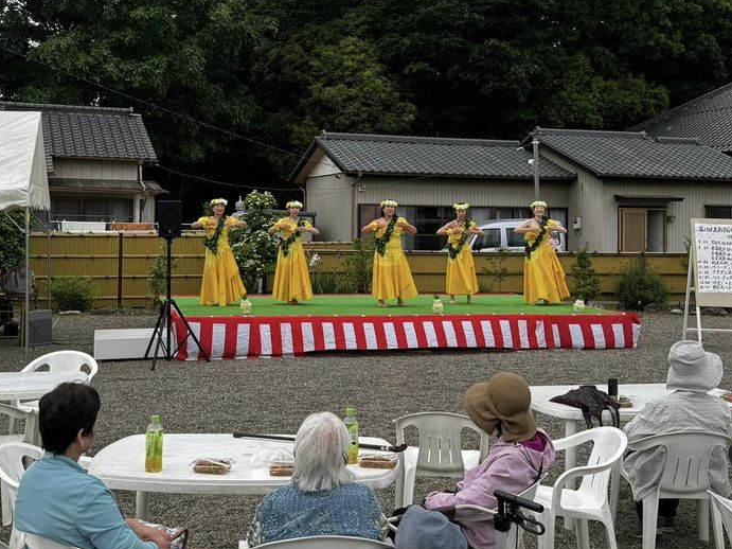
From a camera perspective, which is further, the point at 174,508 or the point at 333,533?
the point at 174,508

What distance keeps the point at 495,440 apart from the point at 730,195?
22.9m

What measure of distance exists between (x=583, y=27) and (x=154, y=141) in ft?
43.8

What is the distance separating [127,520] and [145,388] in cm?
655

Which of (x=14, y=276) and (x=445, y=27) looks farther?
(x=445, y=27)

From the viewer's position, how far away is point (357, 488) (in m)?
3.36

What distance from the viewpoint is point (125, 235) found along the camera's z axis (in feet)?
59.2

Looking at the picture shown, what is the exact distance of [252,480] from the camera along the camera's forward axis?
4002 mm

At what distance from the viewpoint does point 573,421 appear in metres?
5.65

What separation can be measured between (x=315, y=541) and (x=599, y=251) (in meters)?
21.2

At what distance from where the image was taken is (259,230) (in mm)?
18021

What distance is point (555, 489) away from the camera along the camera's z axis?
4612 mm

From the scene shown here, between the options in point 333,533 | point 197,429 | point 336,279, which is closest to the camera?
point 333,533

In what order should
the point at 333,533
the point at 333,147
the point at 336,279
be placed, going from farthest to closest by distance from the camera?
the point at 333,147 → the point at 336,279 → the point at 333,533

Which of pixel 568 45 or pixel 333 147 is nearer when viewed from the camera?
pixel 333 147

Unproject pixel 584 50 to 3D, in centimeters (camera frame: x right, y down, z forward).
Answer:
(668, -687, 2984)

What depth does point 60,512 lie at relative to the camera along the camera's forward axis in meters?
3.15

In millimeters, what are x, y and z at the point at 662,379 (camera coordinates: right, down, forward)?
(3219, 1134, 10865)

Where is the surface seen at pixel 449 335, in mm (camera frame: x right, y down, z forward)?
(1109, 802, 13173)

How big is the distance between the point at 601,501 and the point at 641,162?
21056 mm

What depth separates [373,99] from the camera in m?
27.3

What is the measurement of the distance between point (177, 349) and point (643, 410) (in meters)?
7.81

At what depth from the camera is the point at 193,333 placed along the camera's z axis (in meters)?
12.1
